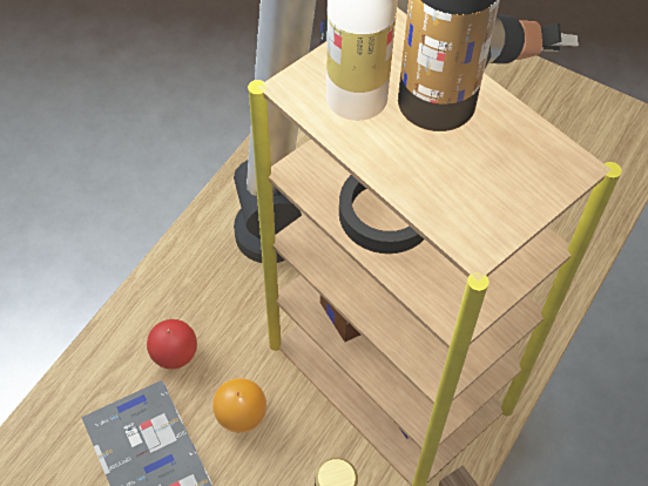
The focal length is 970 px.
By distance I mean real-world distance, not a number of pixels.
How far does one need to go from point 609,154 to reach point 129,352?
2.775 ft

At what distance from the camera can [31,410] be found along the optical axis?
53.68 inches

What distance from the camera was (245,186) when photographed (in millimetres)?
1409

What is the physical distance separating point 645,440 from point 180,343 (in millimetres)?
1159

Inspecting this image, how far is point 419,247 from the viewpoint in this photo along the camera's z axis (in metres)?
1.014

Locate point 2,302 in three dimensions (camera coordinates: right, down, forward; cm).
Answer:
(-74.2, 13.7, 221.7)

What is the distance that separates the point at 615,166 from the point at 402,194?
201 mm

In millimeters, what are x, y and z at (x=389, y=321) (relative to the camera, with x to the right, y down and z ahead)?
(75, 91, 1124)

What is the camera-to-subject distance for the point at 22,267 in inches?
89.30

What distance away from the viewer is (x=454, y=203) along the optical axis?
87.4 centimetres

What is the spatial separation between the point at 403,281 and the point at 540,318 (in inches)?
8.80

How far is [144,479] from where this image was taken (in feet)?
4.260

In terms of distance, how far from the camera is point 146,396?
53.67 inches

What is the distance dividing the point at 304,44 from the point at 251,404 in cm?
48.6

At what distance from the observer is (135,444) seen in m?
1.325

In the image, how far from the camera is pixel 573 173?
894 millimetres

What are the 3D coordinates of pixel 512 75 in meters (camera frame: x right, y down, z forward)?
(0.331, -0.294, 1.712)
